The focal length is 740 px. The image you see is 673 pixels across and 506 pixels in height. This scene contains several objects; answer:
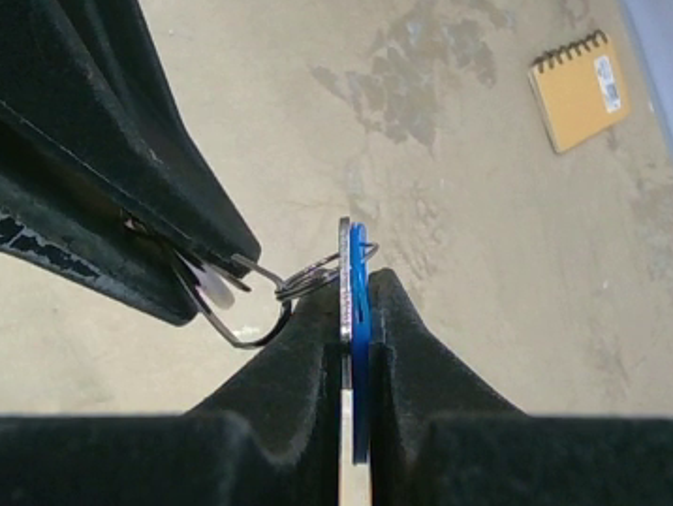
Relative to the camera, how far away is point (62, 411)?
45.5cm

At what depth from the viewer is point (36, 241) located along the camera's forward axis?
0.114 m

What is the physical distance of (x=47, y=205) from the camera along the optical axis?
0.110m

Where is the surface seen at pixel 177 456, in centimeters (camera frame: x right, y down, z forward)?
(-0.7, 0.9, 3.4)

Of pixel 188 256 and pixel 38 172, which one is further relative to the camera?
pixel 188 256

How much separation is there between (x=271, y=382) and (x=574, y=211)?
0.613 meters

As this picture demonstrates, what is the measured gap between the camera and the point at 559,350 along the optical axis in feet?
2.135

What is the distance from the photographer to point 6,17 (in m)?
0.087

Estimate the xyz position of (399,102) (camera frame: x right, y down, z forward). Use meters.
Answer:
(0.049, -0.116, 0.564)

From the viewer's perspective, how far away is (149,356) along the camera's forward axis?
1.568 feet

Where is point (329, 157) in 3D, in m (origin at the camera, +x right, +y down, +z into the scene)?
(-0.005, -0.070, 0.536)

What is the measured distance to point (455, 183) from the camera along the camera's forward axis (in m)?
0.592

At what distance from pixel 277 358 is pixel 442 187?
50.3cm

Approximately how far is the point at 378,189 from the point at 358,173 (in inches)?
0.82

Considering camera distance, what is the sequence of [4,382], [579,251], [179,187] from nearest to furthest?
[179,187] → [4,382] → [579,251]

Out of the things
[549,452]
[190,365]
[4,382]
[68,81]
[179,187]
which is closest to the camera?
[549,452]

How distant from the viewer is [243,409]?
8.0 centimetres

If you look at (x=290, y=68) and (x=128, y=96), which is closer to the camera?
(x=128, y=96)

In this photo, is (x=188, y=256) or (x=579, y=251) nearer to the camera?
(x=188, y=256)

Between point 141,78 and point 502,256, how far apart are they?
0.513 m

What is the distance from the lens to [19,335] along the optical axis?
0.441m

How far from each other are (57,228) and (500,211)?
1.755 ft

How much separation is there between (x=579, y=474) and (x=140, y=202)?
96 millimetres
